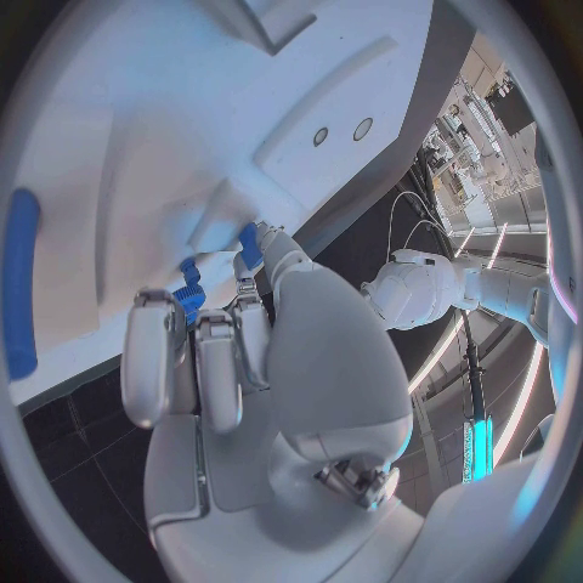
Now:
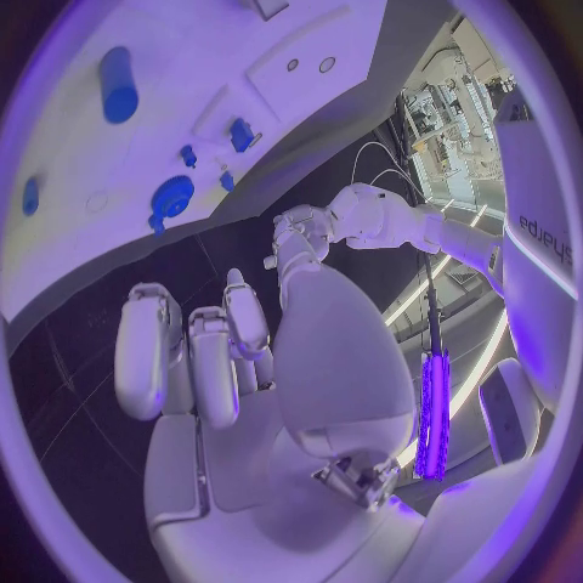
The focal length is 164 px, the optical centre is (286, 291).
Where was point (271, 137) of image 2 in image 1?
[293, 227]
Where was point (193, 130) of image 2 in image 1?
[191, 243]
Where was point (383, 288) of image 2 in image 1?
[419, 345]
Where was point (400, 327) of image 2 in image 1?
[434, 377]
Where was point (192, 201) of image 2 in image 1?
[207, 299]
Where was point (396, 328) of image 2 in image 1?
[431, 379]
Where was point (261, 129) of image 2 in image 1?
[281, 221]
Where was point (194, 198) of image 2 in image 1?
[210, 296]
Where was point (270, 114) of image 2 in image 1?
[291, 203]
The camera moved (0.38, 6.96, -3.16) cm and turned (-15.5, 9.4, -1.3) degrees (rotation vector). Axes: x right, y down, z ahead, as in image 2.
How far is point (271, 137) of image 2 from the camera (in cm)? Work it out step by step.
Same point in image 1: (293, 227)
Lens distortion: too large to triangulate
Estimated depth ≈ 21.5 cm
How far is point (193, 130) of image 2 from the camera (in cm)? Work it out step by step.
Same point in image 1: (191, 243)
Lens distortion: too large to triangulate
Estimated depth ≈ 11.5 cm
